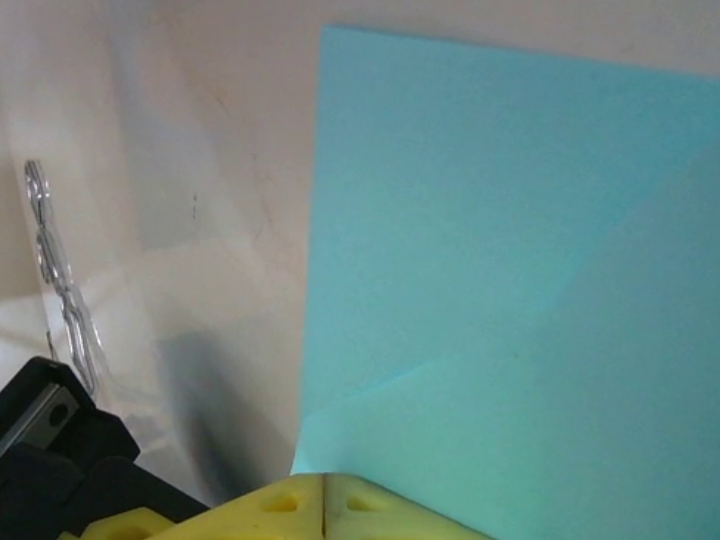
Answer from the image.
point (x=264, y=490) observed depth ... 81 millimetres.
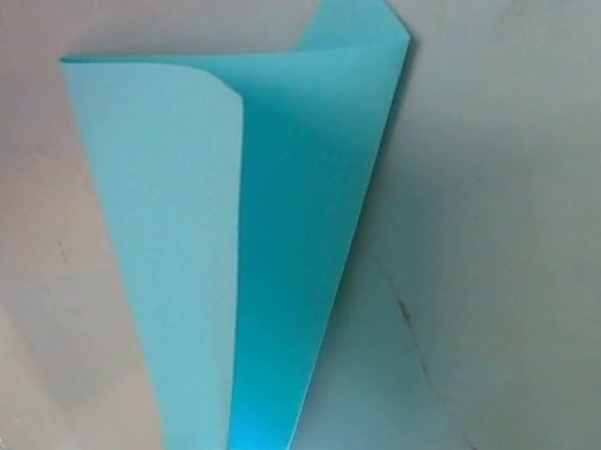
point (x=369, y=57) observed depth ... 79 millimetres.
